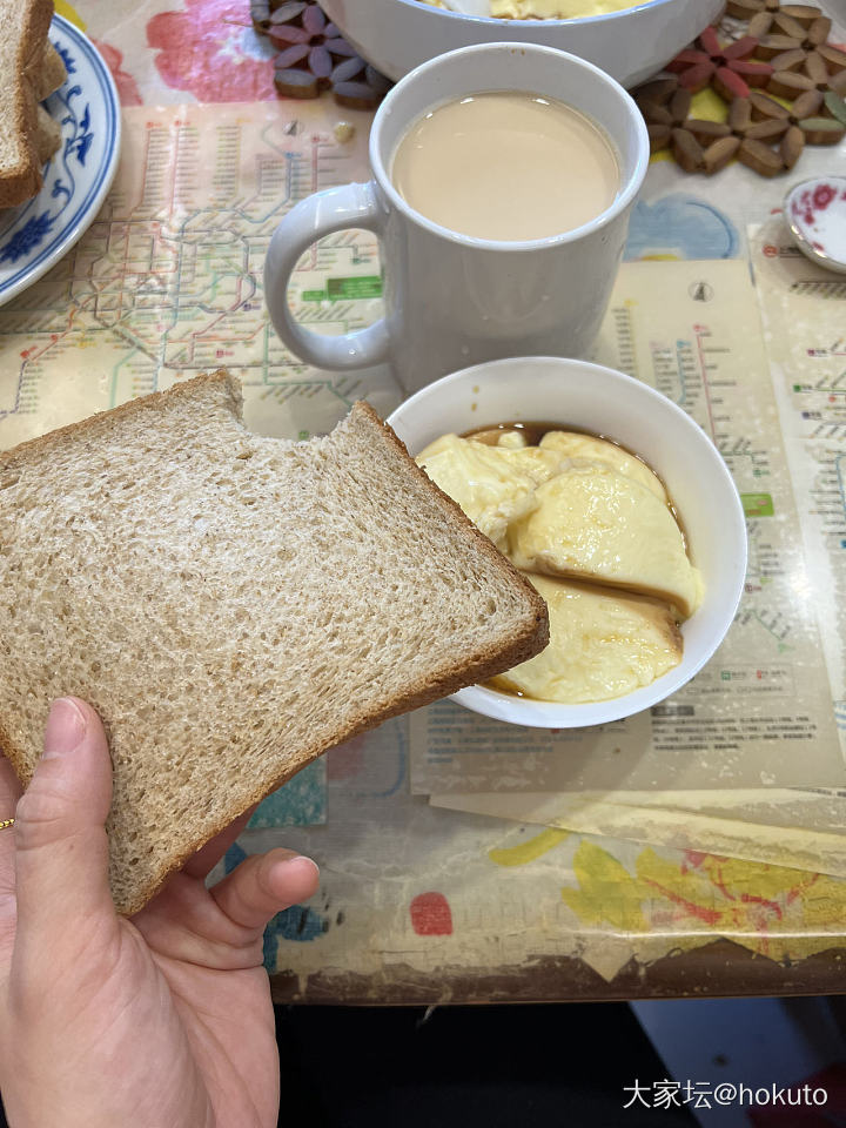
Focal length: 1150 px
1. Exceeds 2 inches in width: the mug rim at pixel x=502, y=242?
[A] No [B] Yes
B
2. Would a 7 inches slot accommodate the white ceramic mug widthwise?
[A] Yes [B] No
A
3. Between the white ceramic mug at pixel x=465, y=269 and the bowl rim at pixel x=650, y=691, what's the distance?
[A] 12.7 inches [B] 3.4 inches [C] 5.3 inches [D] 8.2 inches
C
